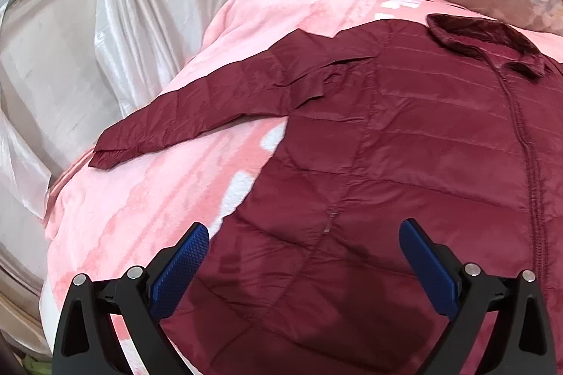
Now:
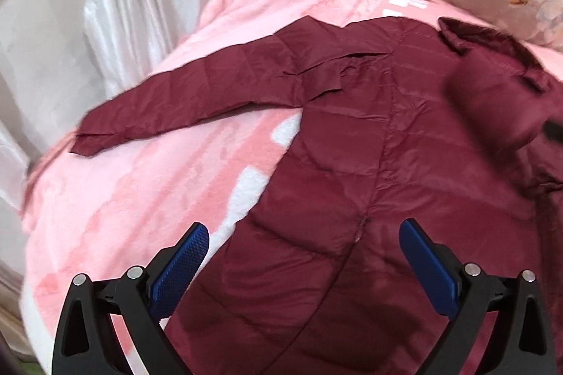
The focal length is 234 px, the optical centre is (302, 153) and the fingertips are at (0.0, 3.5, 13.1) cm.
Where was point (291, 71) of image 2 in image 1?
[280, 83]
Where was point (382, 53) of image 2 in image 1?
[366, 57]
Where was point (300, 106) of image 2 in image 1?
[287, 114]
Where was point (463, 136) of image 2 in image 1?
[444, 130]
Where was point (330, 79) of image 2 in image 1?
[313, 87]
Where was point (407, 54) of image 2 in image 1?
[392, 55]
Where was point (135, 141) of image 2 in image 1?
[146, 155]
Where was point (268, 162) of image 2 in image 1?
[256, 166]
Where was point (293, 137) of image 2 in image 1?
[279, 142]
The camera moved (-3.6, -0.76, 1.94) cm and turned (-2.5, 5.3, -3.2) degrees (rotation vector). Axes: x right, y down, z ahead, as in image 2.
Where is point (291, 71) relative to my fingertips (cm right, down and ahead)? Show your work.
Match in image 1: (280, 83)
Lens distortion: small
Corrected for the turn = (280, 83) rotated by (2.5, -5.3, 3.2) degrees = (262, 69)
Disparity in x = 262 − 291 = -29 px
Pixels from centre = 262 − 302 = -40 px
Depth = (focal length × move right − pixels from centre × move ahead) ÷ disparity = (234 × (-3.6) − (-40) × 1.94) ÷ (-29) = (-842.4 − (-77.6)) ÷ (-29) = -764.8 ÷ (-29) = 26.4 cm
Right of the camera ≈ -1.3 cm
Down from the camera ≈ -9.7 cm
Offset = (right, down, depth) − fingertips = (-1.3, -9.7, 26.4) − (0.0, 3.5, 13.1) = (-1.3, -13.2, 13.3) cm
Would the fingertips close on that exact spot? no
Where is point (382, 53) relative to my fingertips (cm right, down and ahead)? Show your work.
Match in image 1: (366, 57)
Lens distortion: too large to triangulate
Depth by eye ≈ 27.7 cm
Right of the camera ≈ 10.6 cm
Down from the camera ≈ -13.3 cm
Offset = (right, down, depth) − fingertips = (10.6, -13.3, 27.7) − (0.0, 3.5, 13.1) = (10.6, -16.8, 14.6) cm
Would the fingertips close on that exact spot? no
